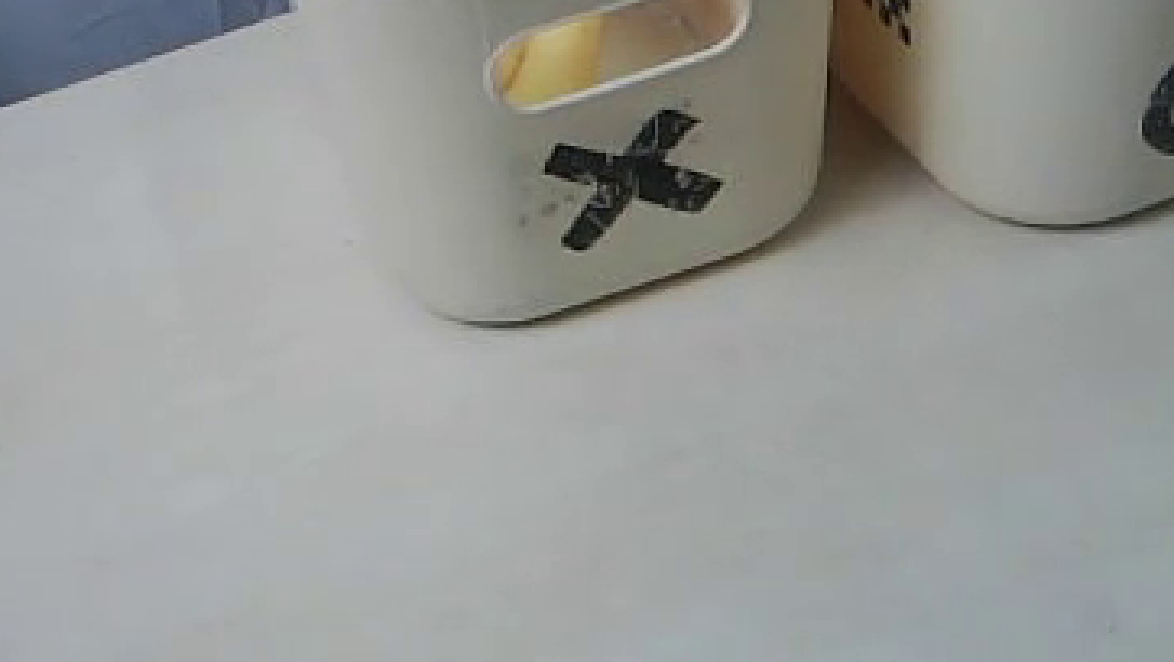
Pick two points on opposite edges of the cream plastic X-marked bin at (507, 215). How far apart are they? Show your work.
Actual span ≈ 16.1 cm
Edges: (299, 9), (828, 9)
Span in the image = 828 - 299 = 529 px
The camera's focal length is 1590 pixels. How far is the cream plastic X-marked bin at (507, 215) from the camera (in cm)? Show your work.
Depth = focal length * actual span / span in the image = 1590 * 16.1 / 529 = 48.4 cm
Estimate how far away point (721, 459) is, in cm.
48.8
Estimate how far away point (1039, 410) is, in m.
0.48
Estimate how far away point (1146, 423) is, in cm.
46.9
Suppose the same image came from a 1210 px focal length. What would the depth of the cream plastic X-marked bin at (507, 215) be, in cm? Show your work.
Depth = focal length * actual span / span in the image = 1210 * 16.1 / 529 = 36.8 cm
